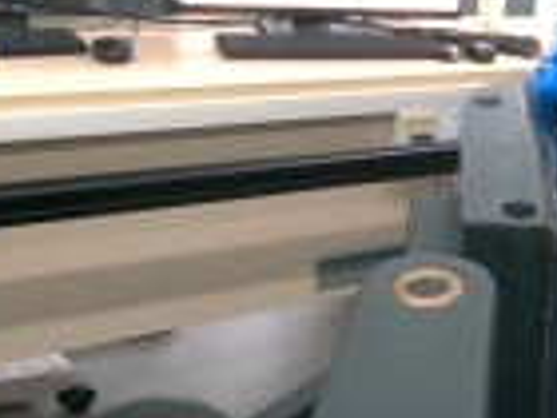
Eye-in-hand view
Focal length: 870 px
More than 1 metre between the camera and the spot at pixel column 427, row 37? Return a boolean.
True
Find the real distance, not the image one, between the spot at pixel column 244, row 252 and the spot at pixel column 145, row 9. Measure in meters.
0.54 metres.
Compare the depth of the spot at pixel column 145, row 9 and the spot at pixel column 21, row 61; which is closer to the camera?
The spot at pixel column 21, row 61.
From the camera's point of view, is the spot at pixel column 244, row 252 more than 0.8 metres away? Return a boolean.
True
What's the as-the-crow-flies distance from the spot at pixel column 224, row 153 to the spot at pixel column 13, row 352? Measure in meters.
0.42 metres.
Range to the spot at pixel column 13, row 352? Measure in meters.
1.43 metres.
